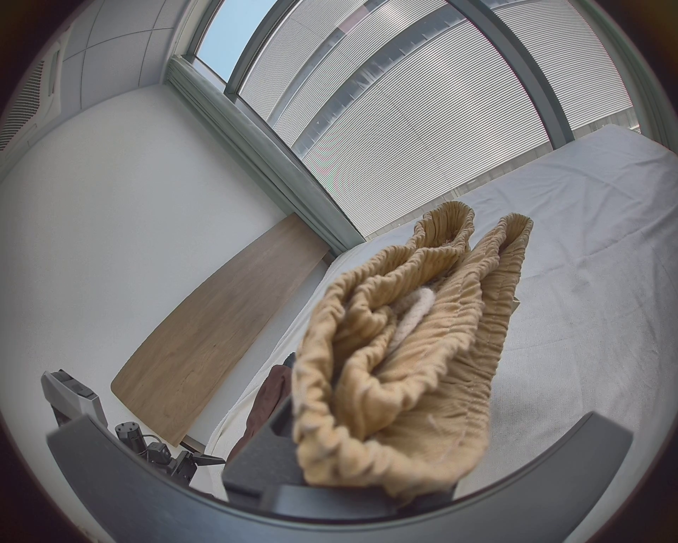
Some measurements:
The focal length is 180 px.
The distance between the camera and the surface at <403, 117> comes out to 743 mm.
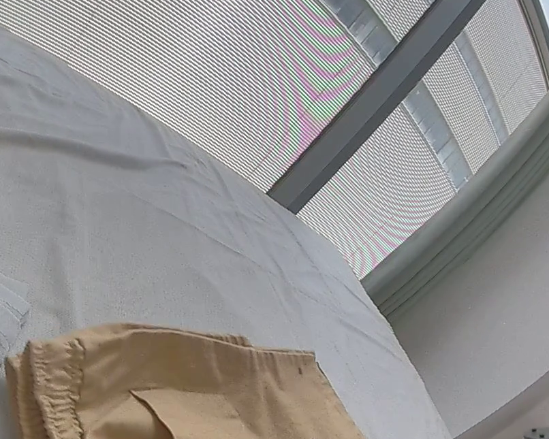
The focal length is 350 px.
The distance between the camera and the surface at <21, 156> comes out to 353 mm.
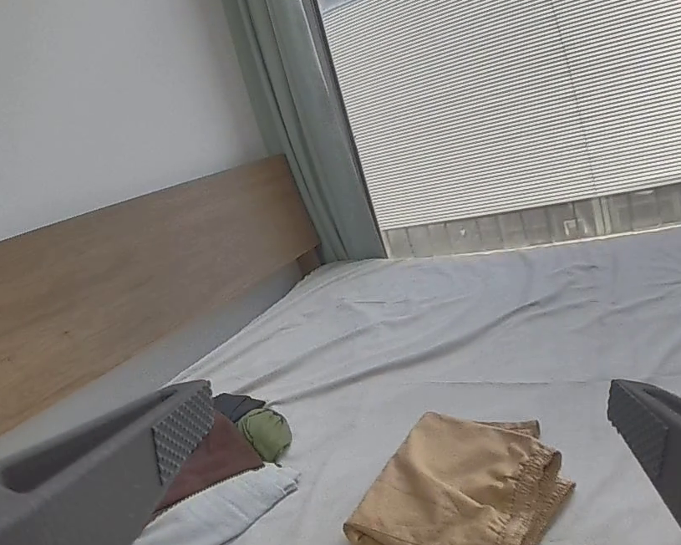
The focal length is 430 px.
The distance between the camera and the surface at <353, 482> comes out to 671 mm.
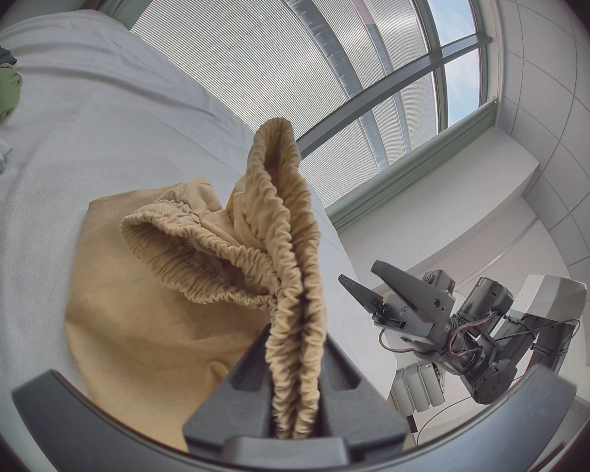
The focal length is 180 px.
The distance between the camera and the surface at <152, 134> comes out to 248 mm.
